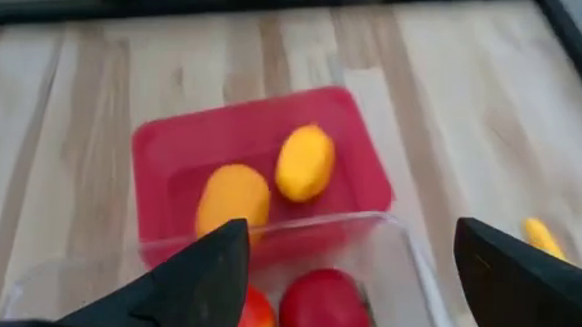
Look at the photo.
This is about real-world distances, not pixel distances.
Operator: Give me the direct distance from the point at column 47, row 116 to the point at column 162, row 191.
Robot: Approximately 15.7 centimeters.
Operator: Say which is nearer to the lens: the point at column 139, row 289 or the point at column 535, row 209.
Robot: The point at column 139, row 289, it seems.
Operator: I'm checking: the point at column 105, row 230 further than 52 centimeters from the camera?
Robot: no
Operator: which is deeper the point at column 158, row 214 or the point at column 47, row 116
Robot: The point at column 47, row 116, it's more distant.
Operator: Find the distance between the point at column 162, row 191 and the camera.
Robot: It's roughly 37.2 centimeters from the lens.
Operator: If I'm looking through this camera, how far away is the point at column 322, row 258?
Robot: Roughly 34.3 centimeters from the viewpoint.
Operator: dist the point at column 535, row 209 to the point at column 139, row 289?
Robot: Around 39.1 centimeters, point to point.
